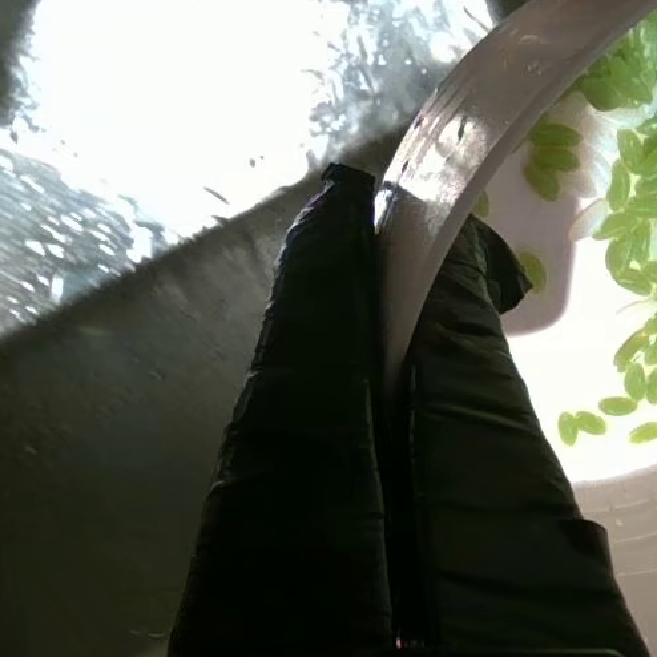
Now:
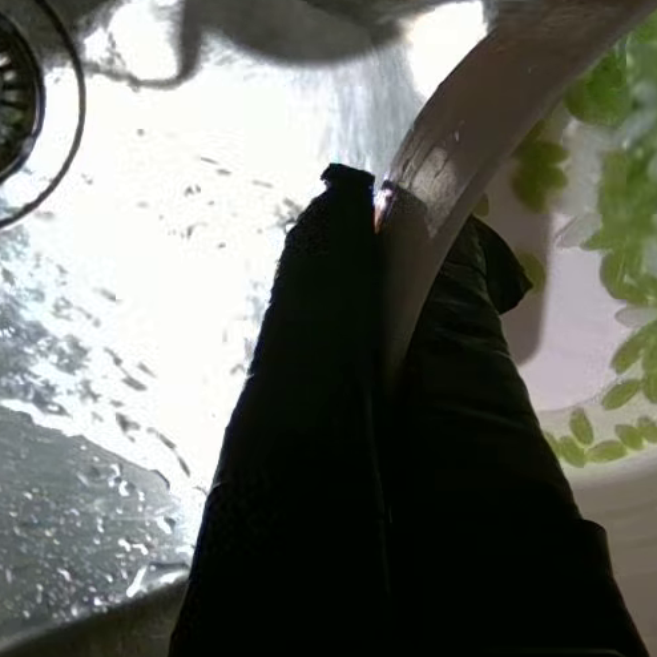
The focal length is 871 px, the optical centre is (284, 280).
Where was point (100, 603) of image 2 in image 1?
[26, 315]
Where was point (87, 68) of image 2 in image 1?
out of view
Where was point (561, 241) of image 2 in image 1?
moved
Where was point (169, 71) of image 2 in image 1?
out of view
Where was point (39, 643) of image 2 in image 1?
out of view
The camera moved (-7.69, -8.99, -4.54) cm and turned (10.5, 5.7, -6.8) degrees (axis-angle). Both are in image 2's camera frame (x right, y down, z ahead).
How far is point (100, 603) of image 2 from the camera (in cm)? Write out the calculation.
In image 1: (26, 315)
Lens distortion: small
Without the rotation = (26, 315) rotated by (-10.5, -5.7, 6.8) degrees = (-91, 443)
Disparity in x = -91 − 100 = -191 px
Pixels from centre = -91 − 284 = -375 px
Depth = (focal length × move right − pixels from centre × move ahead) / disparity = (871 × (-7.69) − (-375) × (-4.54)) / (-191) = (-6697.99 − 1702.5) / (-191) = -8400.49 / (-191) = 44.0 cm
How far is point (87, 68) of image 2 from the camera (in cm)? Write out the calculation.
In image 1: out of view, so can't triangulate
Estimated depth ≈ 34.8 cm
